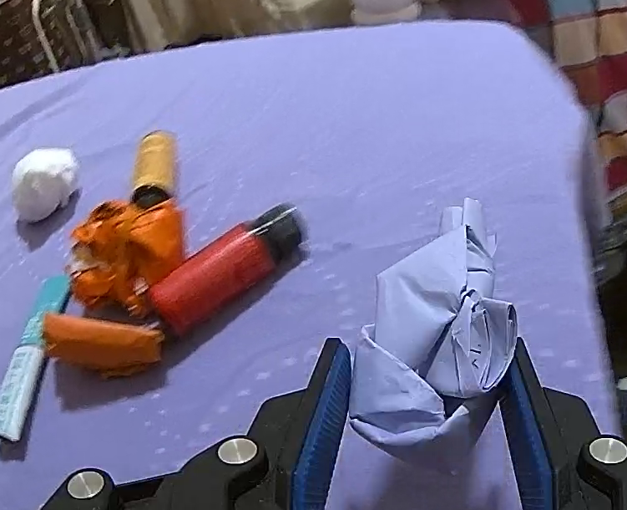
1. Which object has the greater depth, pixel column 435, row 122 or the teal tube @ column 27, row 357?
Pixel column 435, row 122.
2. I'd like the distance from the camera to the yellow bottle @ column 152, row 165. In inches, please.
10.2 in.
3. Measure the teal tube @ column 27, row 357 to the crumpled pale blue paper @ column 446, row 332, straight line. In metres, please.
0.184 m.
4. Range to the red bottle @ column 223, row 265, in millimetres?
198 mm.
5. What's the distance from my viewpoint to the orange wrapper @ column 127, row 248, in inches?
8.1 in.
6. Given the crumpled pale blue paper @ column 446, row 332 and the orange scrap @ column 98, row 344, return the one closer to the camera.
The crumpled pale blue paper.
